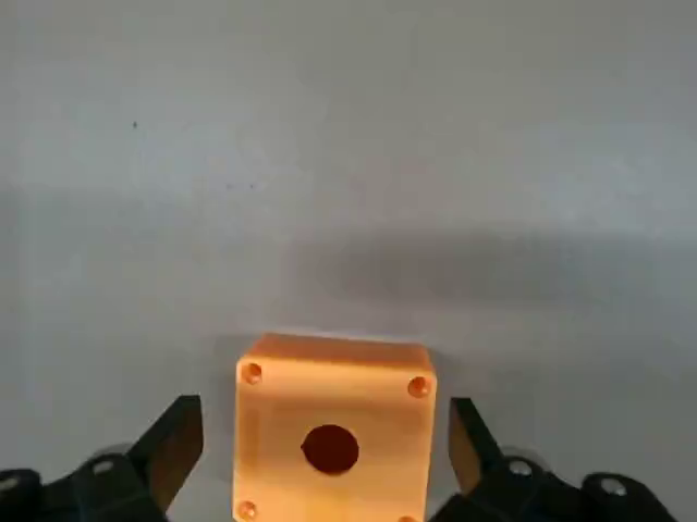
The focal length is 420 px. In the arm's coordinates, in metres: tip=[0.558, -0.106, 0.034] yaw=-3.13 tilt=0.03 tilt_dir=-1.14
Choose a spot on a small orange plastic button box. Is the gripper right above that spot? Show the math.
Small orange plastic button box: pixel (334, 415)
Going straight down, the gripper lands at: (328, 399)
Offset right in the image ≈ 0.002 m
Offset up in the image ≈ -0.006 m
Image right, in the arm's axes = (cos(yaw), sin(yaw)) = (cos(-3.13), sin(-3.13)) = (-1.000, -0.012)
Image up, in the arm's axes = (-sin(yaw), cos(yaw)) = (0.012, -1.000)
Move = offset right · image right + offset up · image up = 0.002 · (-1.000, -0.012) + (-0.006) · (0.012, -1.000) = (-0.002, 0.006) m
Goal = tip + move = (0.558, -0.106) + (-0.002, 0.006) = (0.556, -0.100) m
Distance to move = √((-0.002)² + 0.006²) = 0.006 m
Lined up (within 0.02 m)? 0.006 < 0.02, so yes
